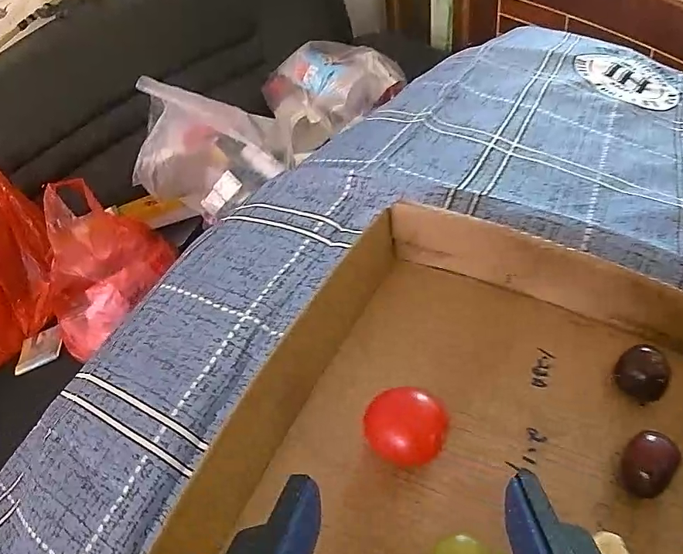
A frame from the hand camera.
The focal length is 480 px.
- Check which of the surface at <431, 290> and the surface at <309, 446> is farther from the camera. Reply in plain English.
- Between the surface at <309, 446> and the surface at <431, 290>, the one that lies farther from the camera is the surface at <431, 290>.
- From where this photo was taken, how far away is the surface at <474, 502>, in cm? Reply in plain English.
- The distance from the camera to the surface at <474, 502> comes out to 17.3 centimetres.
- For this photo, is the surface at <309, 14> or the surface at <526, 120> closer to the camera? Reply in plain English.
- For the surface at <309, 14> versus the surface at <526, 120>, closer to the camera is the surface at <526, 120>.
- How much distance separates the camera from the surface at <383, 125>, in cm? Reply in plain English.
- In camera coordinates, the surface at <383, 125> has a depth of 38.0 centimetres.
